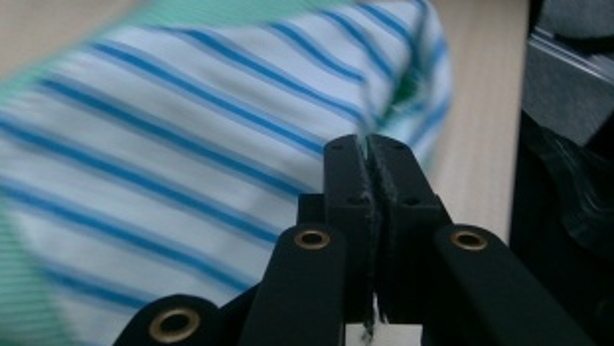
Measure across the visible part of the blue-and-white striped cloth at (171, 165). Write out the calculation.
True size ≈ 16.1 cm
Endpoints: (23, 235), (443, 38)
Size in pixels = √((443 − 23)² + (235 − 38)²) = 464 px
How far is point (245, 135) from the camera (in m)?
0.137
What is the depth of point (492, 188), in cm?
17.2
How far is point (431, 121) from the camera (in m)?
0.171
